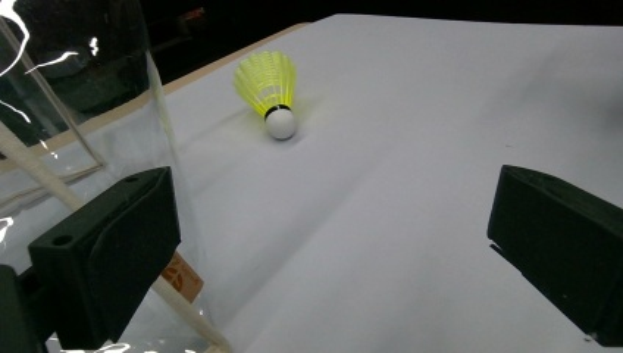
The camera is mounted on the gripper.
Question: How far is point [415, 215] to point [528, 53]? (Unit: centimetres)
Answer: That's roughly 28.9 centimetres.

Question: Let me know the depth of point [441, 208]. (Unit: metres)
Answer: I'd say 0.206 metres.

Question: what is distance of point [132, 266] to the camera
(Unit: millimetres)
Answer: Depth: 68 millimetres.

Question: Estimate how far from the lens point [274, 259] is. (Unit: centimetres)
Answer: That's 19.2 centimetres.

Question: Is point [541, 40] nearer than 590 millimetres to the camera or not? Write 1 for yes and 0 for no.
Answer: 1

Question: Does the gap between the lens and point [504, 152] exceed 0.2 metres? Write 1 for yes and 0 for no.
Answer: 1

